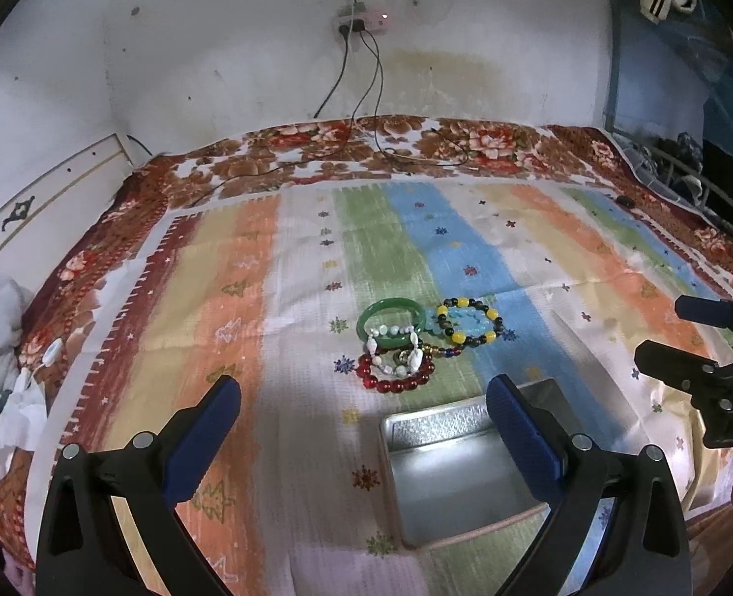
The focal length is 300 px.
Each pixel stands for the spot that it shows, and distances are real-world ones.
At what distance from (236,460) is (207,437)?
17.6cm

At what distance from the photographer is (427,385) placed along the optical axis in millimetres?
282

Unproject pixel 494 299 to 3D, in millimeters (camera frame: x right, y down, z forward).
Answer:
(165, 2, 364)

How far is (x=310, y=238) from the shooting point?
485 millimetres

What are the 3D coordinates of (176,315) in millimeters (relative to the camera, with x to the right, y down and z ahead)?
(-259, 25, 354)

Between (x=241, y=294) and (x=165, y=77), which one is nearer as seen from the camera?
(x=241, y=294)

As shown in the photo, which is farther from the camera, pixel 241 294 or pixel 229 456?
pixel 241 294

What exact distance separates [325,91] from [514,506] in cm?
115.2

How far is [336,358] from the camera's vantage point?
307 mm

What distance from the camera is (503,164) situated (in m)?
0.806

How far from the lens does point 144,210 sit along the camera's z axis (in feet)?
2.046

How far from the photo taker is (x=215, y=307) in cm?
36.5

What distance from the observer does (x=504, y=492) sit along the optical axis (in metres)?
0.190

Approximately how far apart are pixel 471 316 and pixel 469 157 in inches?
27.03

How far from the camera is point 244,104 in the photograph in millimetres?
853

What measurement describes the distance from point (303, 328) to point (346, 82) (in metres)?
0.935
